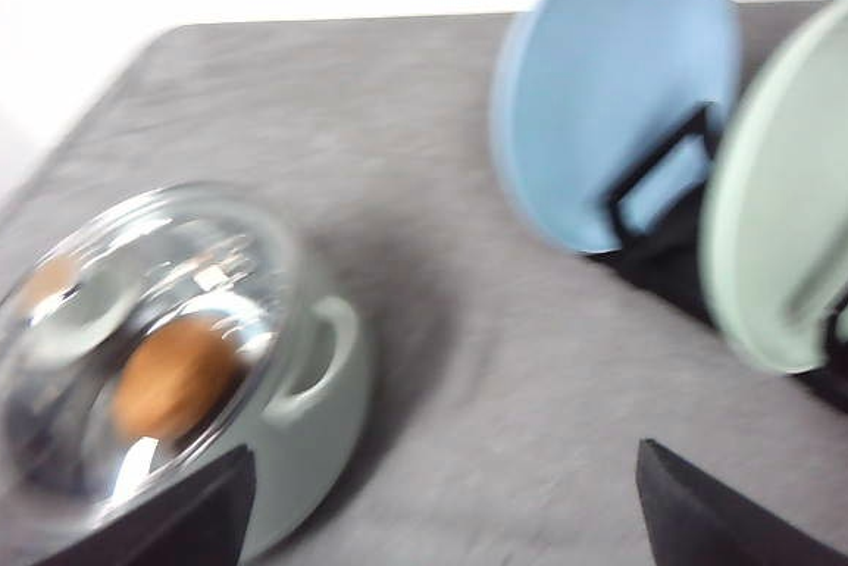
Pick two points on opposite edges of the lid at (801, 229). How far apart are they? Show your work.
True span: about 18.2 cm
Endpoints: (801, 28), (801, 371)
Apparent span = 371 - 28 = 343 px
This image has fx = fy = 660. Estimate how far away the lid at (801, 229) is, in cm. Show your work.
Depth = focal length * true span / apparent span = 660 * 18.2 / 343 = 35.0 cm
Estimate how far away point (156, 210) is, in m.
0.474
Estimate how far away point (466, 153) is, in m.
0.616
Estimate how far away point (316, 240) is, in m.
0.615
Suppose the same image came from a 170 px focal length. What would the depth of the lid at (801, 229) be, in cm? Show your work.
Depth = focal length * true span / apparent span = 170 * 18.2 / 343 = 9.0 cm
